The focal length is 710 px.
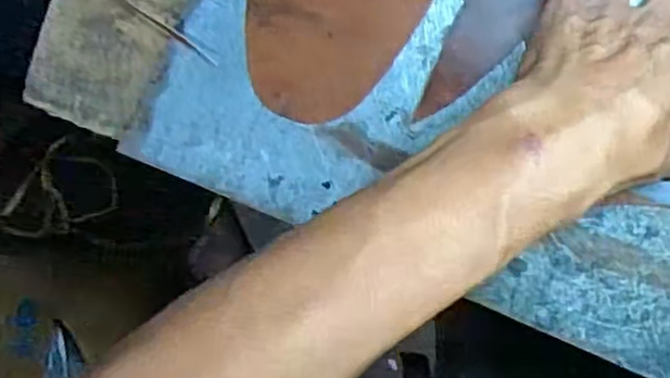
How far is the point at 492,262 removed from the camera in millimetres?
241

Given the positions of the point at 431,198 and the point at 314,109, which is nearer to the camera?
the point at 431,198

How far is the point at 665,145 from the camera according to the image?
10.70 inches

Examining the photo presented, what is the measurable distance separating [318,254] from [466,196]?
53 millimetres

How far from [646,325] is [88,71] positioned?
13.52 inches

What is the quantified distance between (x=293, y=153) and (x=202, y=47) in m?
0.078

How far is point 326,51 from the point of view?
0.397 m

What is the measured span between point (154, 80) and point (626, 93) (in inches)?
10.61

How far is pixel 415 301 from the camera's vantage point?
9.39 inches

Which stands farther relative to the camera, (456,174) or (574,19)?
(574,19)

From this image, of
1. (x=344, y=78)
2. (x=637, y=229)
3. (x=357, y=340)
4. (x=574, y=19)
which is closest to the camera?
(x=357, y=340)

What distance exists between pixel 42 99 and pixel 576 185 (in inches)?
13.07

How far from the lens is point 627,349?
365 mm

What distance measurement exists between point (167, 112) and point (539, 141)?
0.792ft

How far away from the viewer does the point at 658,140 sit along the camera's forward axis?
0.875 feet

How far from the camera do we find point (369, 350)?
0.775 ft

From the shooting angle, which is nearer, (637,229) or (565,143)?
(565,143)

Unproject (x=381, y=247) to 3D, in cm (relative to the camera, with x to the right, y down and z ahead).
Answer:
(1.6, 1.9, 23.9)

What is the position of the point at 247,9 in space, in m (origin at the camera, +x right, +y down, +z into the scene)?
(-0.048, -0.100, 0.401)

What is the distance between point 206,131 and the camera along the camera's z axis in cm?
41.2

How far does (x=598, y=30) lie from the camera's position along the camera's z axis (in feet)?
0.935

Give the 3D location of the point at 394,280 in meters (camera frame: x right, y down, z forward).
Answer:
(0.020, 0.030, 0.238)

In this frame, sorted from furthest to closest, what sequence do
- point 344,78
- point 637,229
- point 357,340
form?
point 344,78
point 637,229
point 357,340
